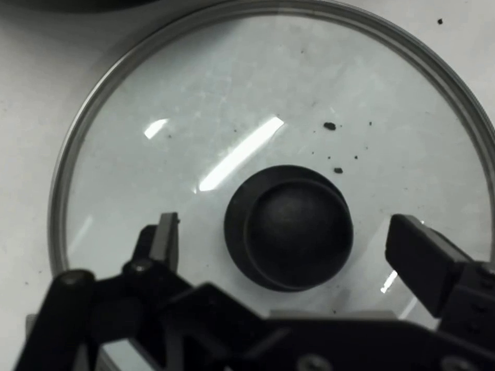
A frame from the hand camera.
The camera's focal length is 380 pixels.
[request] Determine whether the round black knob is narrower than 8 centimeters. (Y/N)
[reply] Y
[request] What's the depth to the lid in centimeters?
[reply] 22.0 centimeters
